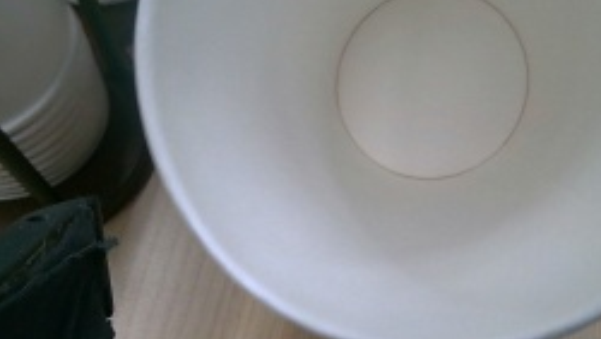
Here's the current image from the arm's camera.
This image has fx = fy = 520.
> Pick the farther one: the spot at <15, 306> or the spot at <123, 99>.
My answer is the spot at <123, 99>.
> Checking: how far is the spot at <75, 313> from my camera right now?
Approximately 0.08 meters.
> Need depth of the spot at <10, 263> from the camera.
Looks like 0.07 meters.
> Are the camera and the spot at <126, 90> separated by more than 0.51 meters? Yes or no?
no
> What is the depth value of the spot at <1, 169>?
The spot at <1, 169> sits about 0.18 meters away.
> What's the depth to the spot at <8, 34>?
0.15 meters from the camera.
